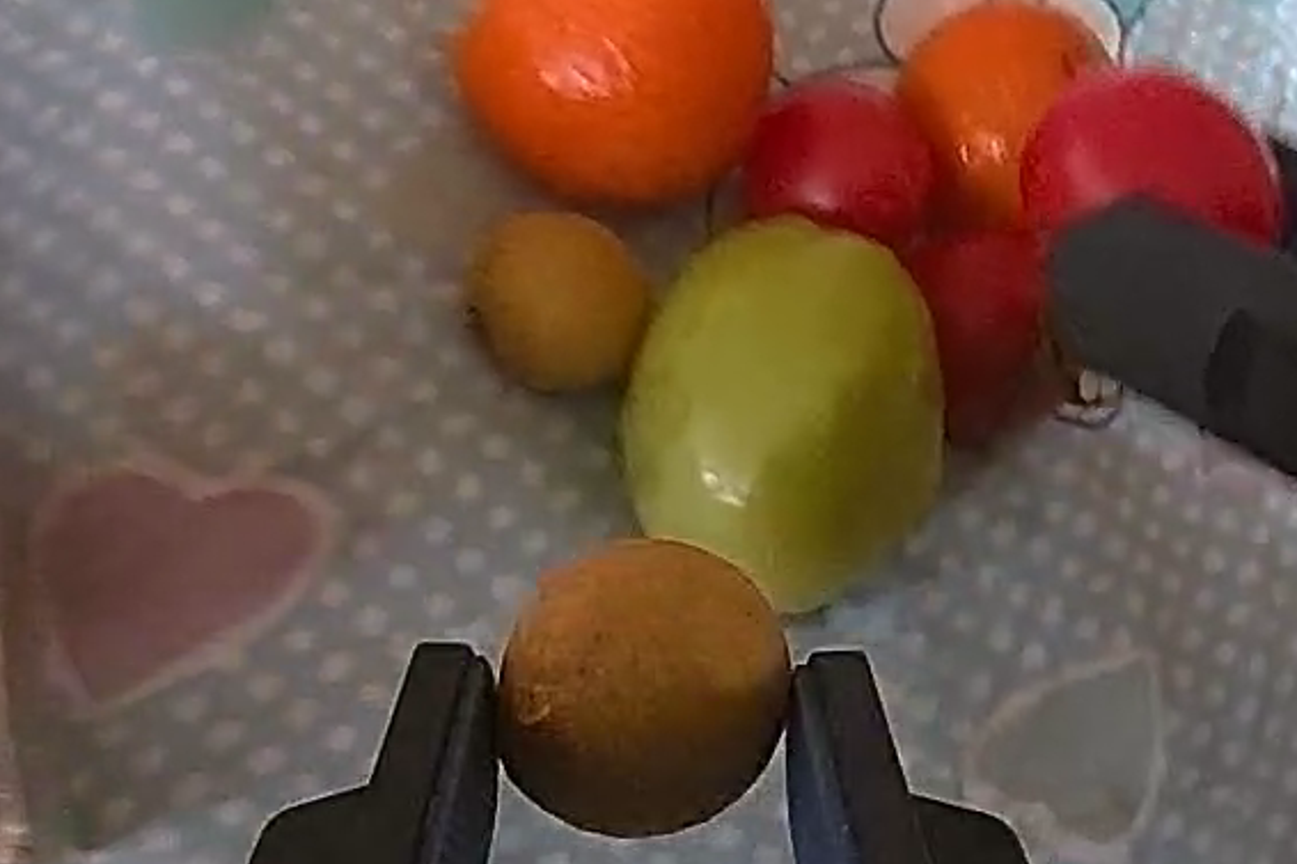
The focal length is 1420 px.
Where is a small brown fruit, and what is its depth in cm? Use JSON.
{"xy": [645, 690], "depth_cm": 11.0}
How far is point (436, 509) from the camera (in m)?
0.175
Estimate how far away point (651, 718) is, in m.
0.110
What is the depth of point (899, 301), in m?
0.178
